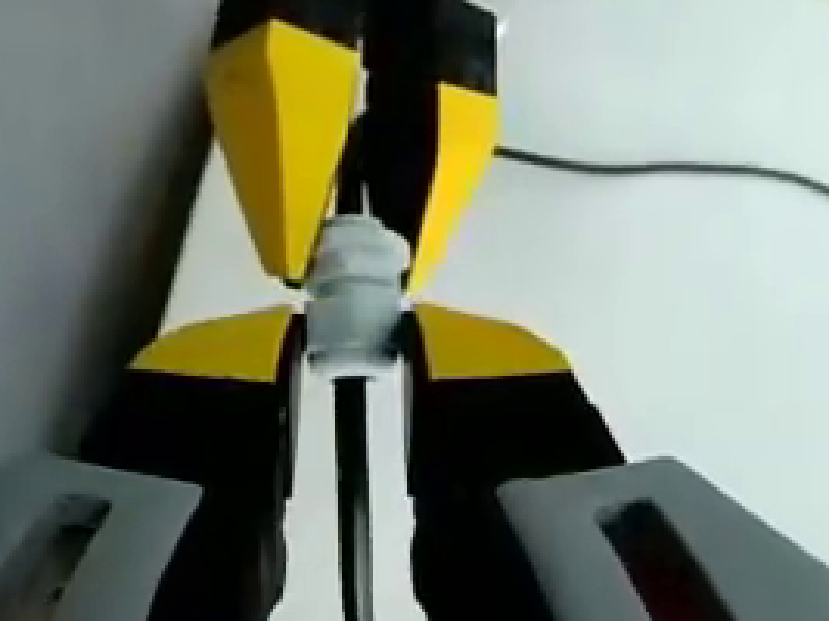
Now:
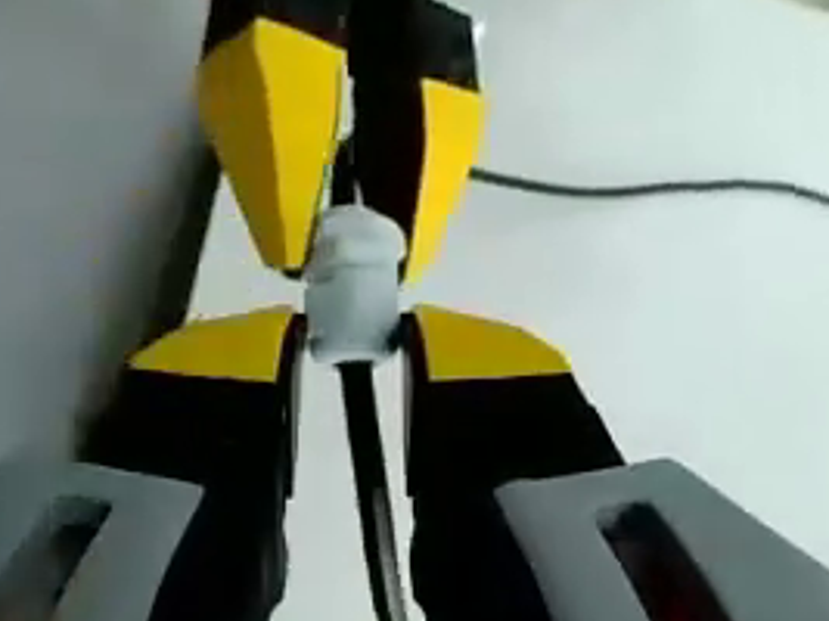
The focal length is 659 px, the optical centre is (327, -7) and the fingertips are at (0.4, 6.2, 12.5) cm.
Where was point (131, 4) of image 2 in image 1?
out of view
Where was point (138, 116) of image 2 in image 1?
[137, 68]
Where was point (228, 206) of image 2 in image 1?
[225, 188]
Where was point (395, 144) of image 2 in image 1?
[406, 139]
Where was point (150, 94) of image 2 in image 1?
[151, 47]
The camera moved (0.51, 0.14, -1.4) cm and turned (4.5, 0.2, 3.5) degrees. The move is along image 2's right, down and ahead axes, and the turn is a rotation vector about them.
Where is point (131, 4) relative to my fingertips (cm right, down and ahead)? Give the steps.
Match in image 1: out of view, so can't triangulate
Depth ≈ 33.1 cm
Right of the camera ≈ -10.2 cm
Down from the camera ≈ 0.6 cm
From the fingertips = (right, down, depth) - fingertips = (-10.2, 0.6, 33.1) - (0.4, 6.2, 12.5) = (-10.6, -5.6, 20.6) cm
Would closing now pinch that exact spot? no
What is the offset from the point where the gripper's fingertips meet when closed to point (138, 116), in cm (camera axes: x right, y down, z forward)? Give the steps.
Match in image 1: (137, 68)
Lens distortion: too large to triangulate
Depth ≈ 32.5 cm
Right of the camera ≈ -9.8 cm
Down from the camera ≈ 6.3 cm
From the fingertips = (right, down, depth) - fingertips = (-9.8, 6.3, 32.5) - (0.4, 6.2, 12.5) = (-10.2, 0.1, 20.0) cm
Would closing now pinch that exact spot? no
